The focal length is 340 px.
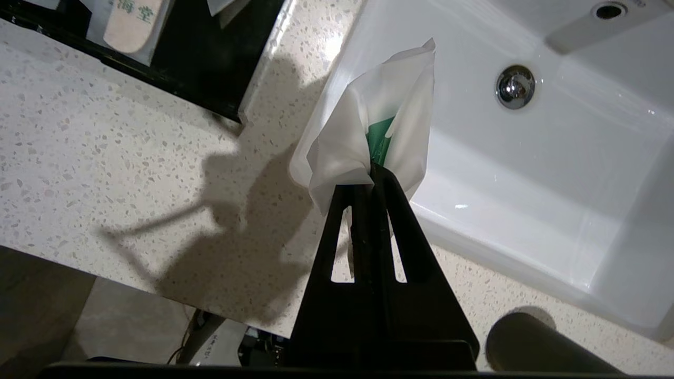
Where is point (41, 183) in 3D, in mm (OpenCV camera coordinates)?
(-214, -6, 249)

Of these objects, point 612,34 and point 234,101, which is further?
point 612,34

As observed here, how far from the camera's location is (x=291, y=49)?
0.263 metres

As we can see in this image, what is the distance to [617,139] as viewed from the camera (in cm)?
47.8

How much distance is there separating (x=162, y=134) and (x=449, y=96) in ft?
1.123

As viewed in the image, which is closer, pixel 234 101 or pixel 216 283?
pixel 234 101

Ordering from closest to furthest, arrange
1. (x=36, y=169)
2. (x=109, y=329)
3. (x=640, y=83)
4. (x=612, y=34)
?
(x=36, y=169)
(x=612, y=34)
(x=640, y=83)
(x=109, y=329)

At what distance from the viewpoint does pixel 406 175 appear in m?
0.139

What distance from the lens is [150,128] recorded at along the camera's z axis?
25.5cm

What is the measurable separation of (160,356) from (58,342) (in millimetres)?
313

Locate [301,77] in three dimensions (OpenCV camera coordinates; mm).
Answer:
(-26, -90, 268)

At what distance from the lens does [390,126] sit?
135 mm

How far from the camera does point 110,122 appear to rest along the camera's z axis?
0.250 meters

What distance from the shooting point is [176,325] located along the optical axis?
123.1cm

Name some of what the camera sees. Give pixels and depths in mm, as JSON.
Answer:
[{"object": "white sachet", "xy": [363, 137], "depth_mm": 128}]

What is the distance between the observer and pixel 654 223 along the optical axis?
0.444 m

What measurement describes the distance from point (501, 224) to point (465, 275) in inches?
7.53

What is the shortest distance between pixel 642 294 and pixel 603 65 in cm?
29.1
